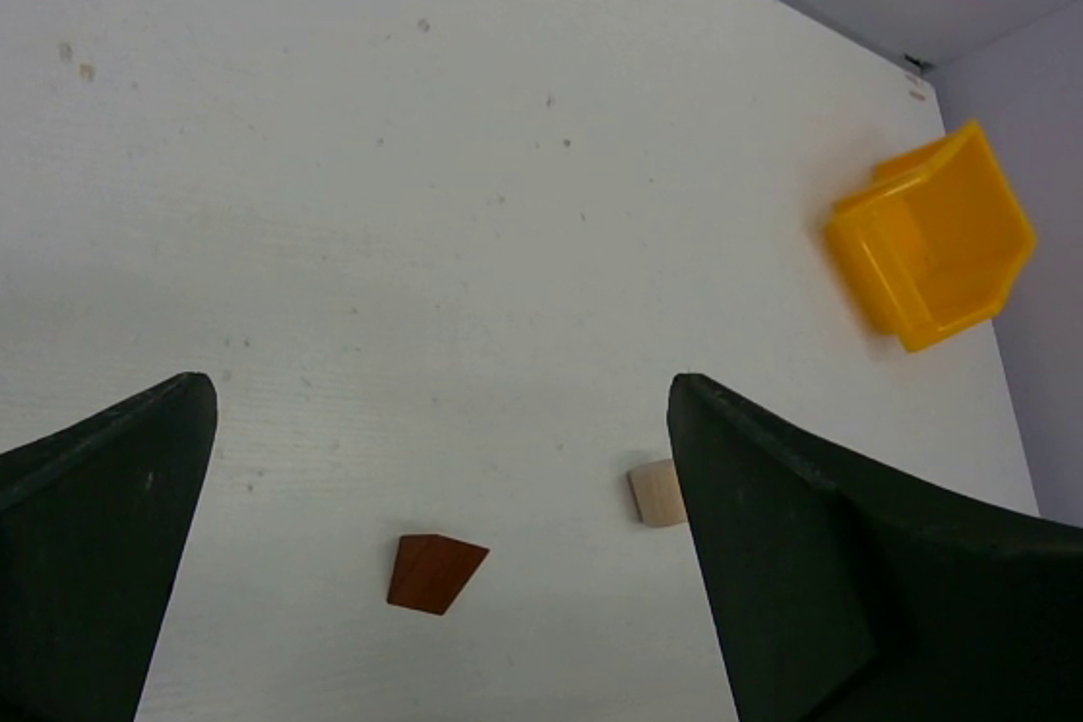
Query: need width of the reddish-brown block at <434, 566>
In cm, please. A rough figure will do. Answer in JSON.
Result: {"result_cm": 3}
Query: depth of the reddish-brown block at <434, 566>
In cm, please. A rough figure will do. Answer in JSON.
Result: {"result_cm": 32}
